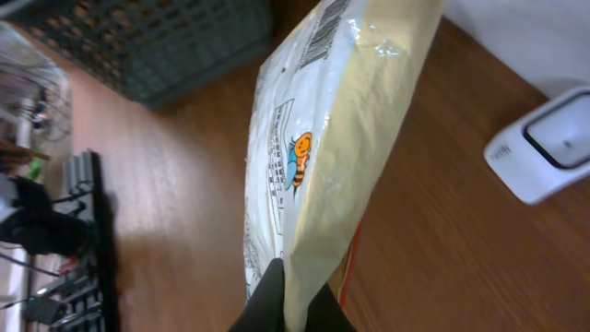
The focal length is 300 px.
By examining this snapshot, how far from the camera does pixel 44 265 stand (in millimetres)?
520

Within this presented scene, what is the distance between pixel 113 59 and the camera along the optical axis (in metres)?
0.517

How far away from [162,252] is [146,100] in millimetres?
322

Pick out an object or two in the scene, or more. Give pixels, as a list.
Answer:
- barcode (324, 39)

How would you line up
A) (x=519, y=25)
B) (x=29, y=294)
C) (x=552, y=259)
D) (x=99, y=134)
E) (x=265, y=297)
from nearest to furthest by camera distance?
(x=265, y=297), (x=552, y=259), (x=519, y=25), (x=29, y=294), (x=99, y=134)

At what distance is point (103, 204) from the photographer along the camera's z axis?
56.5 cm

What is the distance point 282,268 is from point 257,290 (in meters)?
0.014

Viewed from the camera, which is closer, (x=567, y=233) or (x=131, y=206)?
(x=567, y=233)

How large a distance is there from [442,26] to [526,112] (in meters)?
0.227

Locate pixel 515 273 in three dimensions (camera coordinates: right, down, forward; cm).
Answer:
(27.1, 13.2, 35.9)

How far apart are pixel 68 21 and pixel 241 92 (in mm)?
294

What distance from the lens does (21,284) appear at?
52.4 centimetres

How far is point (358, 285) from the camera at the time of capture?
1.299 feet

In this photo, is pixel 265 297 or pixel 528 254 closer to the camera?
pixel 265 297

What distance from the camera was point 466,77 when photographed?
1.637ft

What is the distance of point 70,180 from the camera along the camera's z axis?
58.9 centimetres

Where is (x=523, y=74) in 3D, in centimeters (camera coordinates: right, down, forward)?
(36.5, -14.3, 46.8)

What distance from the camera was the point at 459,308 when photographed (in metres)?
0.357
